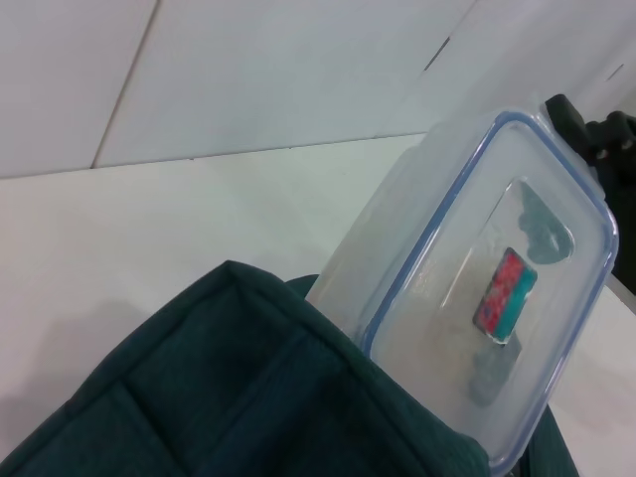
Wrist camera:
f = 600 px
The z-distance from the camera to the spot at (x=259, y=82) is 0.511 m.
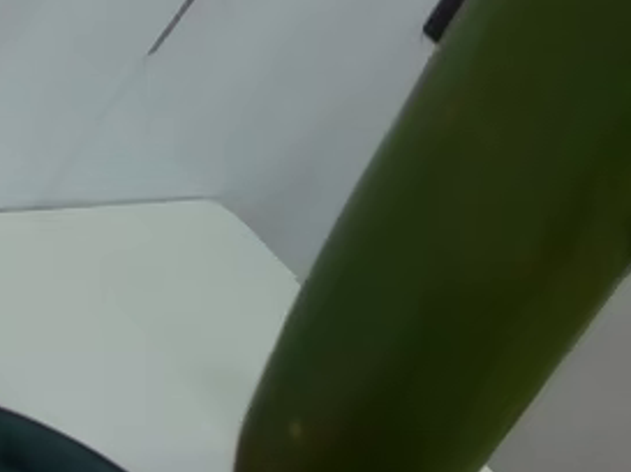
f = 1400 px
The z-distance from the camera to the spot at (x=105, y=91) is 0.682 m.
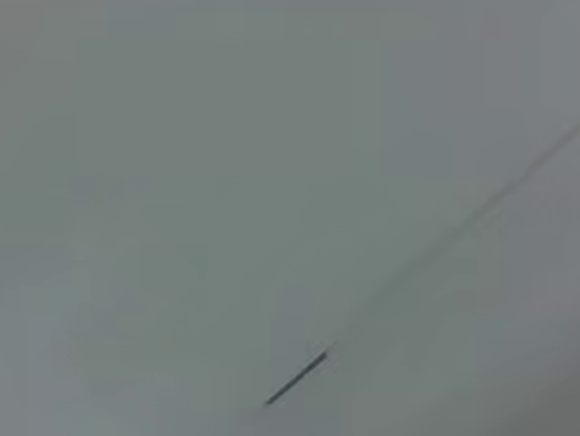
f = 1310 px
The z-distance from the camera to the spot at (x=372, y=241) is 0.642 m.
